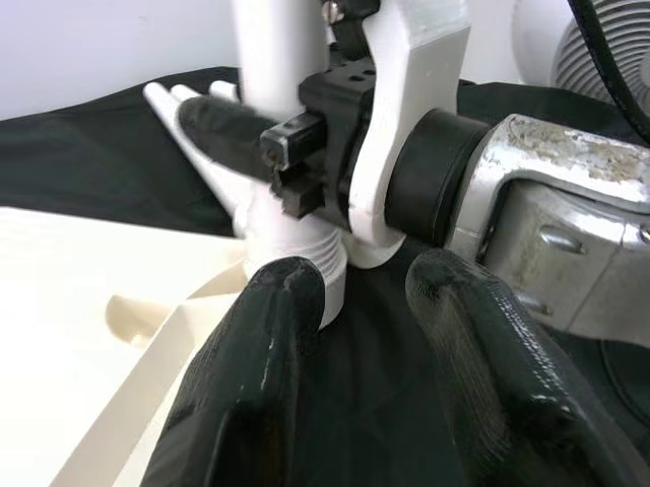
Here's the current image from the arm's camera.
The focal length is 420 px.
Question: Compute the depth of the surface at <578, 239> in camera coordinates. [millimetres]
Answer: approximately 100 mm

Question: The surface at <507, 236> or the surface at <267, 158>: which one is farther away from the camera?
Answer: the surface at <267, 158>

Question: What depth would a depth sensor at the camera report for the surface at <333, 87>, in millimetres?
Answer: approximately 135 mm

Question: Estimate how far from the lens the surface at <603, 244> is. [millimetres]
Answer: approximately 98 mm

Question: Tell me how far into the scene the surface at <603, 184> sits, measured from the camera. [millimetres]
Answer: approximately 99 mm

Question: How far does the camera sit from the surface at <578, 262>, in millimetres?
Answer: approximately 103 mm

